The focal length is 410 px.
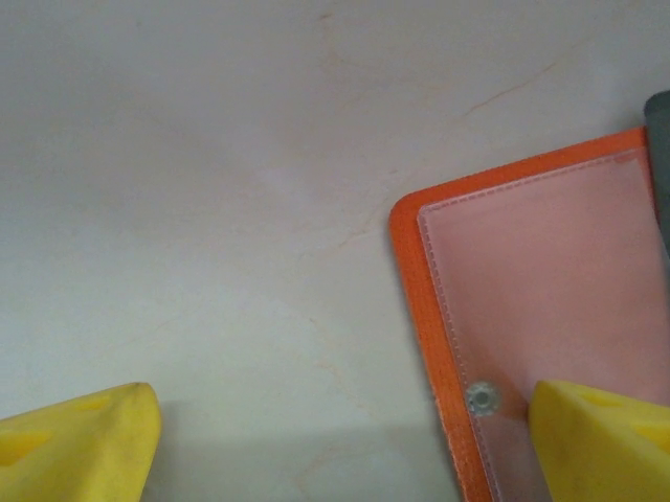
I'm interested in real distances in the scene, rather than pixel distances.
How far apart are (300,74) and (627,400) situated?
0.336 feet

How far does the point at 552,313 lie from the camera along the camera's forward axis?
9.9 centimetres

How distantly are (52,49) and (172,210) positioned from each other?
0.057 metres

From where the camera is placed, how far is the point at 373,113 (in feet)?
0.344

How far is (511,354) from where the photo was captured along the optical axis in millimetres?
99

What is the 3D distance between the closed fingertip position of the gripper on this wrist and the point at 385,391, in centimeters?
1.3

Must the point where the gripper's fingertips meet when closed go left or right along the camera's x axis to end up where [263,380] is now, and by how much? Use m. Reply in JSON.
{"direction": "left", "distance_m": 0.020}

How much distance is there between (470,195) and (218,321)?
0.232ft

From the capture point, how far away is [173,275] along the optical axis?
0.105m

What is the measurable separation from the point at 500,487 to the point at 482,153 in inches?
3.20

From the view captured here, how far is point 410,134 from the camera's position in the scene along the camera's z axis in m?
0.104

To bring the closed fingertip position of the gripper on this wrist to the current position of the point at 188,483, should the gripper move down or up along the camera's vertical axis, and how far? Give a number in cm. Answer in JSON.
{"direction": "down", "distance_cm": 2.4}

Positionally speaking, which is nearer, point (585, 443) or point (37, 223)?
point (585, 443)

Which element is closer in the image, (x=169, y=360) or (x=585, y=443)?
(x=585, y=443)

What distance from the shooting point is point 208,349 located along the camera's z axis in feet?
0.340

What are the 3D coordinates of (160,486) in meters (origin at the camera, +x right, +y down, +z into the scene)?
(-0.044, 0.059, 0.102)

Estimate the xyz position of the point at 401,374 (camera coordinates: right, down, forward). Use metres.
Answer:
(0.016, 0.030, 0.101)

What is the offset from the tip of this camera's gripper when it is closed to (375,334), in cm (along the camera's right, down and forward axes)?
(0.8, -1.4, 0.8)

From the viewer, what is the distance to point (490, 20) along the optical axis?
0.343 ft

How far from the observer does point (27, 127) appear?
0.361 ft

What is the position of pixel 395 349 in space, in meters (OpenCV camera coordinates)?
(0.015, 0.024, 0.101)

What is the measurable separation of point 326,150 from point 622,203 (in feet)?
0.244

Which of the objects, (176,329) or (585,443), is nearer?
(585,443)

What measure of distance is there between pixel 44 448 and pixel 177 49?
0.096 m

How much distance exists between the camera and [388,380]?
0.101 m
